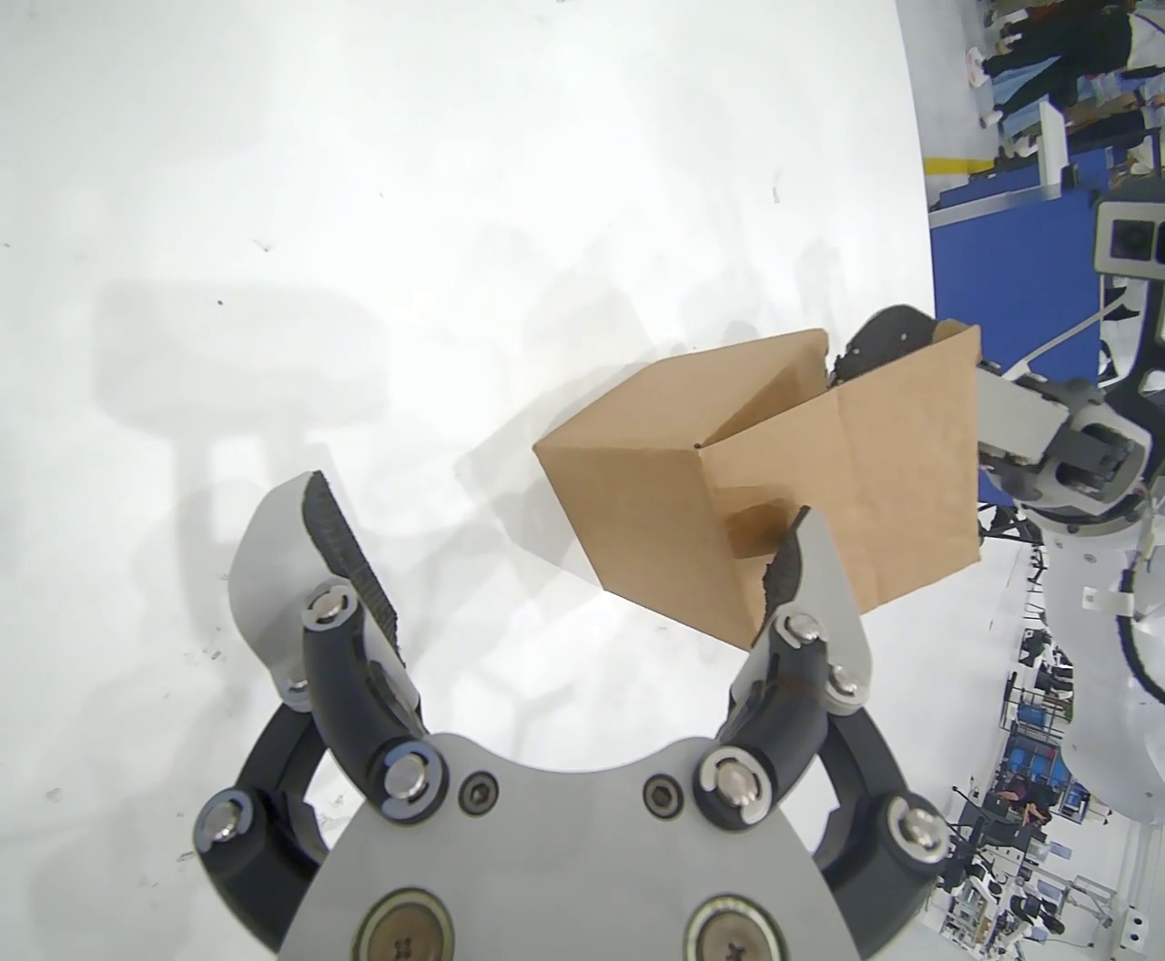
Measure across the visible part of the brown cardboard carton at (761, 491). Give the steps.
True size ≈ 13.6 cm
Edges: (574, 529), (976, 449)
Apparent size = √((976 - 574)² + (529 - 449)²) = 410 px
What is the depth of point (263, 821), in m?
0.065
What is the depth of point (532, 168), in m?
0.162
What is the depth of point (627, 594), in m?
0.190
